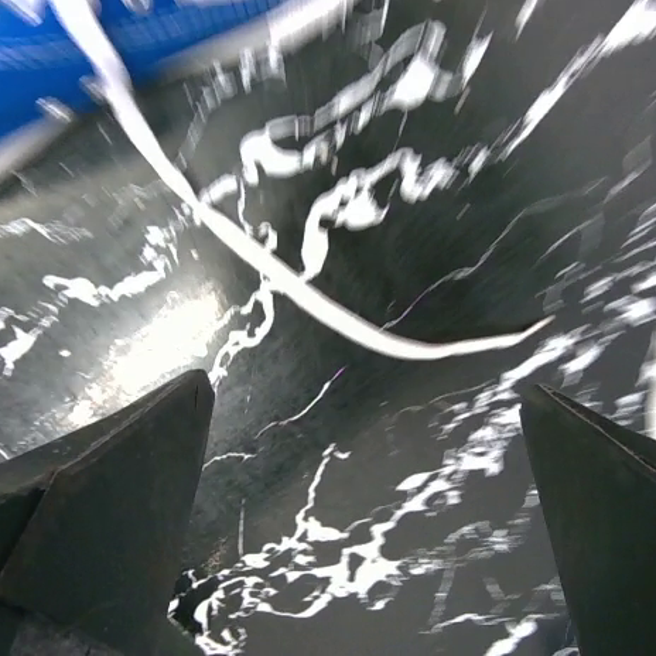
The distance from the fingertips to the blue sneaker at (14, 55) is 0.149 m.
